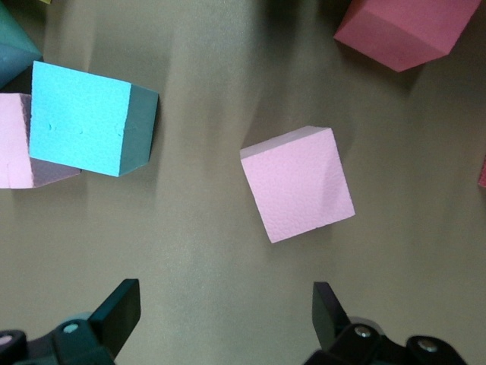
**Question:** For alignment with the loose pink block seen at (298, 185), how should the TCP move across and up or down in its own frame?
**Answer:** 4.4 cm right and 6.0 cm up

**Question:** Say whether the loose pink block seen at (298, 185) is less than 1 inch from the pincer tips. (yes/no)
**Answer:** no

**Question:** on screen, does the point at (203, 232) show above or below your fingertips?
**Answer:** above

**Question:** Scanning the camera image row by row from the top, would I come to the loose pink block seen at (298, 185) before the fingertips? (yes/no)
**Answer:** yes

